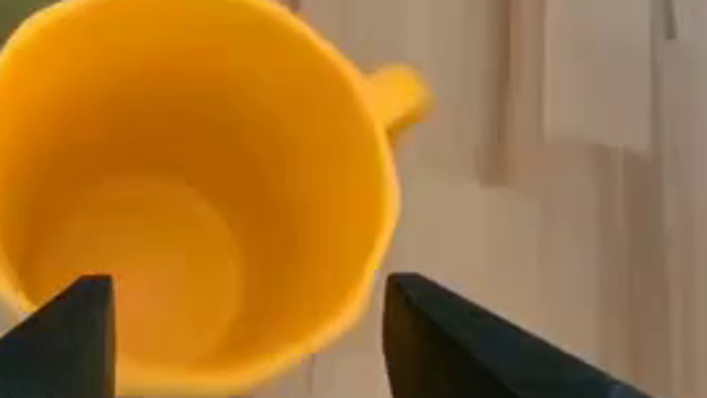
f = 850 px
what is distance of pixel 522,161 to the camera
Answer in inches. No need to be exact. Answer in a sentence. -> The distance between the lens and pixel 522,161 is 12 inches.
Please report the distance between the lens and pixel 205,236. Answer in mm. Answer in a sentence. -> Pixel 205,236 appears at a camera distance of 257 millimetres.
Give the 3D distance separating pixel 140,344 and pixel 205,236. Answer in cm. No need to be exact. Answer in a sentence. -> The estimated distance from pixel 205,236 to pixel 140,344 is 4 centimetres.
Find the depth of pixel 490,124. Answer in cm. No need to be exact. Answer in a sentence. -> The z-distance from the camera to pixel 490,124 is 31 centimetres.
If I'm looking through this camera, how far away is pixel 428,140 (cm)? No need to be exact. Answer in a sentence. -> The range from the camera to pixel 428,140 is 30 centimetres.
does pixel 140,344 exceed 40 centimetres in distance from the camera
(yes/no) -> no
